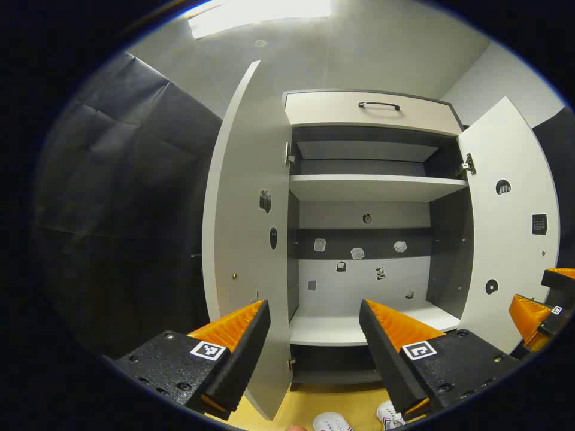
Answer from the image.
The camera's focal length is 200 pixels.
Say whether the spot at pixel x=166, y=154 is located less than 90 cm from the camera that shot this. (Y/N) Y.
How far does the spot at pixel x=447, y=210 lie from the point of view of this shot? 44 cm.
Guess how far the shoe cabinet located at x=372, y=188 is from the lens. 45 cm.
